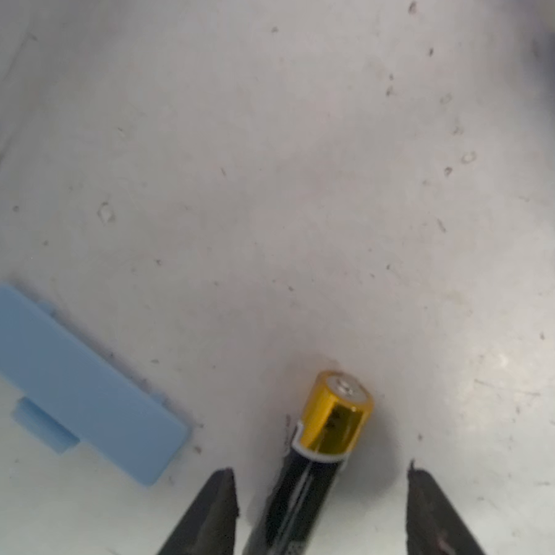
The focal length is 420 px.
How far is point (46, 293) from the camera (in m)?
0.102
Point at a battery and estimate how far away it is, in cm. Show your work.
Pixel: (337, 410)
Endpoints: (281, 472), (328, 492)
Size in the image = sqrt((328 - 281)**2 + (492 - 472)**2) = 51 px
True size ~ 1.1 cm
Distance = focal length * true size / size in the image = 420 * 1.1 / 51 = 9.1 cm
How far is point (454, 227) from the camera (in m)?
0.093
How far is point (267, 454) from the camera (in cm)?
10.6
